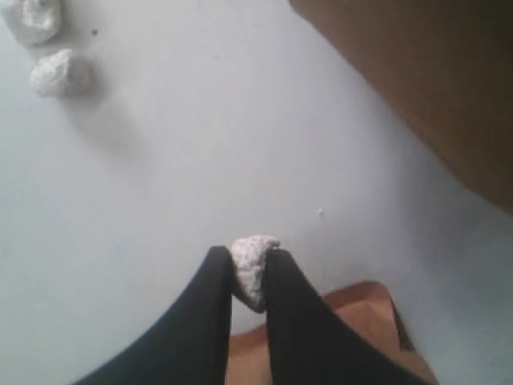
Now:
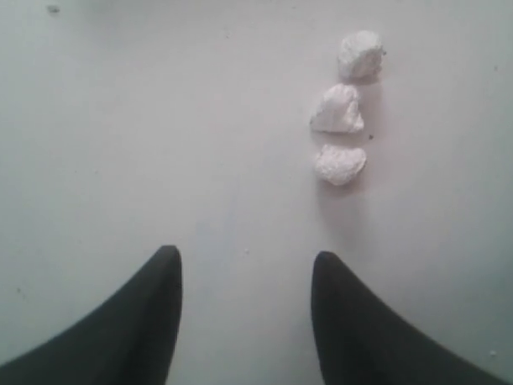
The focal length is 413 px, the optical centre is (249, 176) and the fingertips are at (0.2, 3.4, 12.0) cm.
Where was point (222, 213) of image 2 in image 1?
out of view
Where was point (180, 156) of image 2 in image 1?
out of view
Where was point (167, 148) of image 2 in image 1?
out of view
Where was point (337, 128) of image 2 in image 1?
[31, 35]
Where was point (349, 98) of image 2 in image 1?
out of view
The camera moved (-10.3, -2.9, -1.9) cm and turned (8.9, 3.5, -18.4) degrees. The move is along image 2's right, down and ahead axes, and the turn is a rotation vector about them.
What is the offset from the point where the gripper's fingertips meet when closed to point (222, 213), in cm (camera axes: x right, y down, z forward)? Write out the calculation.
Match in image 1: out of view, so can't triangulate
Depth by eye ≈ 17.4 cm
Right of the camera = (x - centre x) × depth / focal length = (222 - 249) × 17.4 / 413 = -1.1 cm
Down from the camera = (y - centre y) × depth / focal length = (213 - 176) × 17.4 / 413 = 1.6 cm
From the fingertips = (right, down, depth) - fingertips = (-1.1, 1.6, 17.4) - (0.2, 3.4, 12.0) = (-1.3, -1.8, 5.4) cm
Between the fingers? no
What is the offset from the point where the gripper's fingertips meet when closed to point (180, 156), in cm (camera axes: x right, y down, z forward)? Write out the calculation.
Match in image 1: out of view, so can't triangulate
Depth by eye ≈ 17.2 cm
Right of the camera = (x - centre x) × depth / focal length = (180 - 249) × 17.2 / 413 = -2.9 cm
Down from the camera = (y - centre y) × depth / focal length = (156 - 176) × 17.2 / 413 = -0.8 cm
From the fingertips = (right, down, depth) - fingertips = (-2.9, -0.8, 17.2) - (0.2, 3.4, 12.0) = (-3.1, -4.2, 5.2) cm
Between the fingers? no
